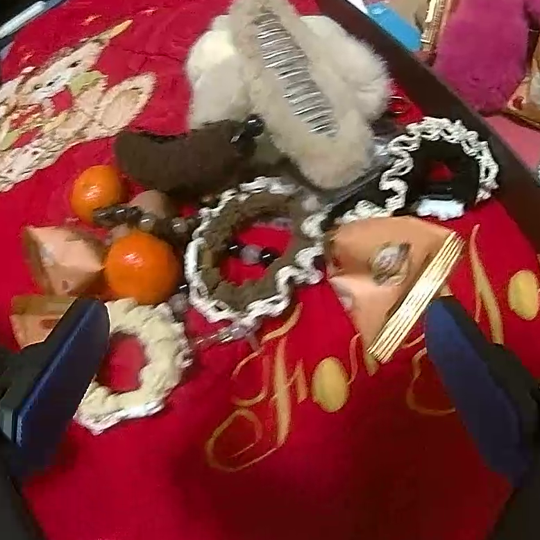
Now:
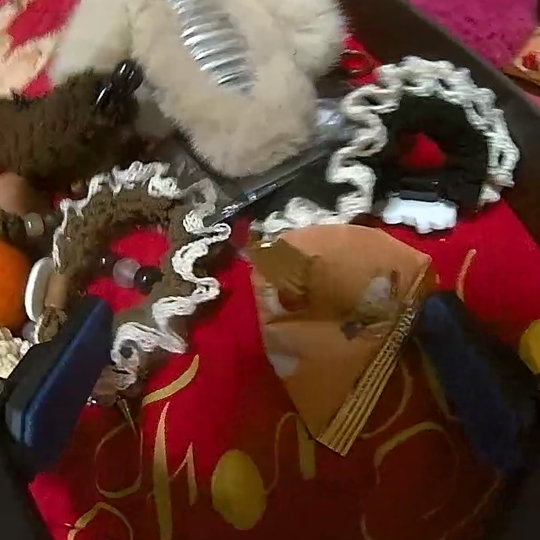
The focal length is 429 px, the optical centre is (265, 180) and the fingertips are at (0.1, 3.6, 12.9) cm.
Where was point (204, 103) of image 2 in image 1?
[306, 144]
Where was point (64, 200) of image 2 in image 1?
[203, 208]
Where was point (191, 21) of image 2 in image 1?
[290, 86]
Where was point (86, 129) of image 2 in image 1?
[227, 159]
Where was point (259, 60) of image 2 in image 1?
[339, 115]
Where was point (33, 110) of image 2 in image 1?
[174, 144]
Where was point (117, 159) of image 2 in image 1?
[241, 178]
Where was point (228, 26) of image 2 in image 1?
[316, 90]
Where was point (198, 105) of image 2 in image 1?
[303, 145]
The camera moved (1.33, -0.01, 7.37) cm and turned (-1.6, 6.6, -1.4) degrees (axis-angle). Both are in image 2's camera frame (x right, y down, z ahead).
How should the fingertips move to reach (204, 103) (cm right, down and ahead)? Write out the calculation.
Same point in image 1: (306, 144)
Lens distortion: small
With the camera's turn undone = (306, 144) rotated by (1.6, -6.6, 1.4) degrees = (258, 132)
Shift in x = 258 − 204 = 54 px
Pixels from centre = 258 − 265 = -7 px
Depth = (focal length × move right − pixels from centre × move ahead) ÷ shift = (429 × 1.33 − (-7) × 7.37) ÷ 54 = (570.57 − (-51.59)) ÷ 54 = 622.16 ÷ 54 = 11.5 cm
Right of the camera = (x − centre x) × depth ÷ focal length = (204 − 265) × 11.5 ÷ 429 = -1.6 cm
Down from the camera = (y − centre y) × depth ÷ focal length = (103 − 180) × 11.5 ÷ 429 = -2.1 cm
From the fingertips = (right, down, depth) − fingertips = (-1.6, -2.1, 11.5) − (0.1, 3.6, 12.9) = (-1.7, -5.7, -1.4) cm
Would the fingertips close on that exact spot? no
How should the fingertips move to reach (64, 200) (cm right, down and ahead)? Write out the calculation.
Same point in image 1: (203, 208)
Lens distortion: too large to triangulate
Depth by eye ≈ 14.0 cm
Right of the camera ≈ -7.1 cm
Down from the camera ≈ 0.7 cm
From the fingertips = (right, down, depth) − fingertips = (-7.1, 0.7, 14.0) − (0.1, 3.6, 12.9) = (-7.2, -2.9, 1.1) cm
Would the fingertips close on that exact spot? no
